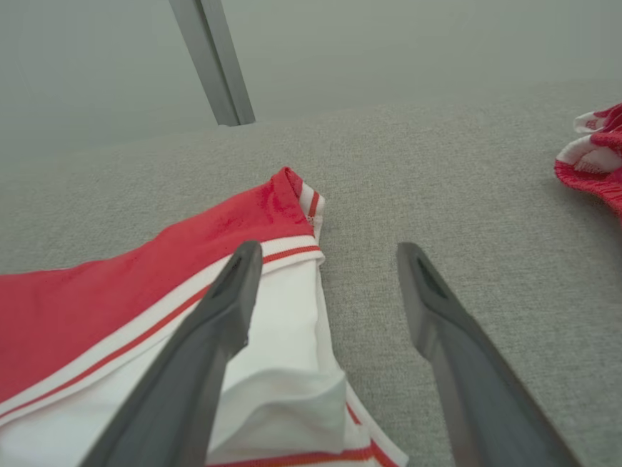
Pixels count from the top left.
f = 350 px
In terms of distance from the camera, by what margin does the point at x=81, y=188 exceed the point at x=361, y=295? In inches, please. 5.2 in
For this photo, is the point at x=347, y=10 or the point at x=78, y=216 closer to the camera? the point at x=78, y=216
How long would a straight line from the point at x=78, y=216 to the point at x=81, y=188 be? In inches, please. 1.9 in
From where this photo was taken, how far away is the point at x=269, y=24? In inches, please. 21.7 in
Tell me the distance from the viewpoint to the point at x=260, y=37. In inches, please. 22.2 in
